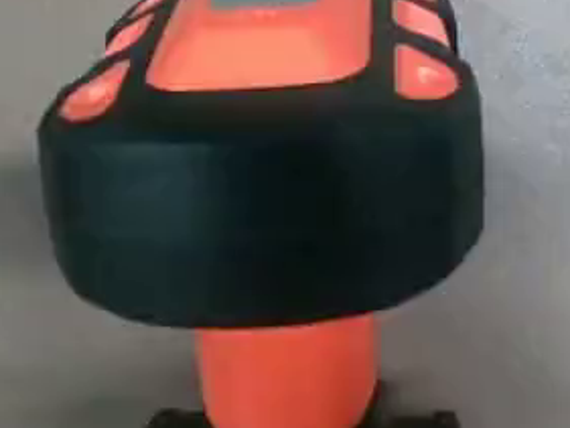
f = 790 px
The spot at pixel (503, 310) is 0.0 in above the floor.
